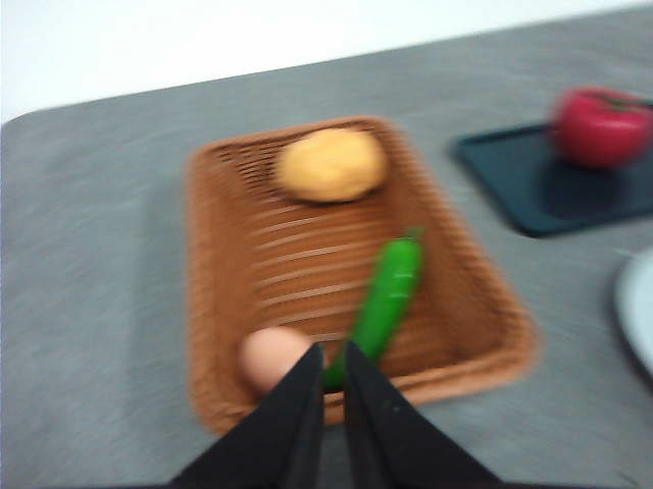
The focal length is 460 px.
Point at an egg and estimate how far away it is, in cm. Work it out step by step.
Pixel: (270, 350)
Opposite edges: (244, 377), (293, 329)
Apparent span = sqrt((293 - 244)**2 + (377 - 329)**2) = 69 px
Physical span ~ 4.2 cm
Depth = focal length * physical span / apparent span = 460 * 4.2 / 69 = 28.0 cm
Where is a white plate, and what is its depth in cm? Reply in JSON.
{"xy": [634, 292], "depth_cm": 34.4}
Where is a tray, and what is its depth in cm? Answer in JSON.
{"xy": [275, 260], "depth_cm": 39.9}
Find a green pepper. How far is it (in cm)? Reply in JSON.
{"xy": [393, 284], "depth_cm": 32.8}
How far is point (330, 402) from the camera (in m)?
0.241
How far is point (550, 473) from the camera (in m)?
0.267
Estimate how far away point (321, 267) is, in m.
0.389
